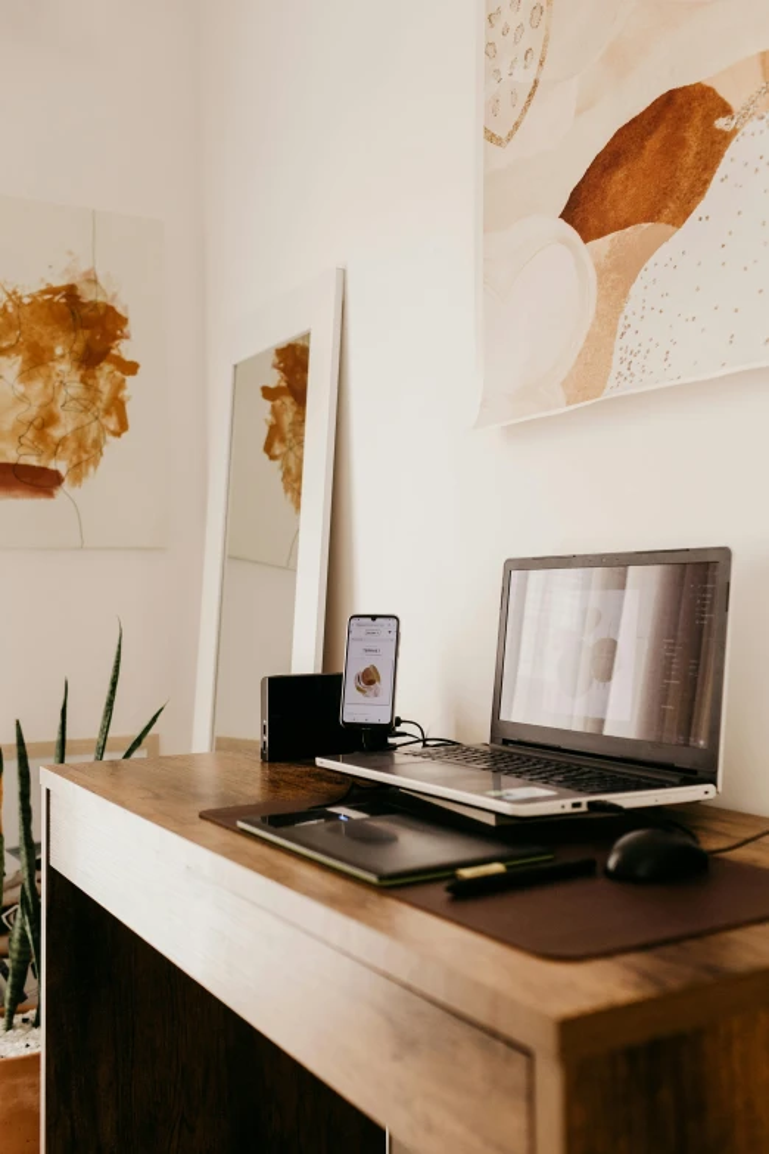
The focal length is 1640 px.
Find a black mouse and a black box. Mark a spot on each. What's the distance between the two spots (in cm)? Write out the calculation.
Black mouse: at (656, 857), depth: about 134.5 cm
Black box: at (304, 718), depth: about 208.1 cm
Difference in the image plane: about 32.8 cm
Depth difference = 208.1 - 134.5 = 73.6 cm
Distance = sqrt(difference in the image plane^2 + depth difference^2) = sqrt(32.8^2 + 73.6^2) = 80.6 cm
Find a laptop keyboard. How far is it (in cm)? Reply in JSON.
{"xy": [539, 770], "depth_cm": 166.6}
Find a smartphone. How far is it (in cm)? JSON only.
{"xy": [370, 671], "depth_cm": 201.9}
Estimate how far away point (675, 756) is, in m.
1.623
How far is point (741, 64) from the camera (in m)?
1.618
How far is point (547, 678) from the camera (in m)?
1.817
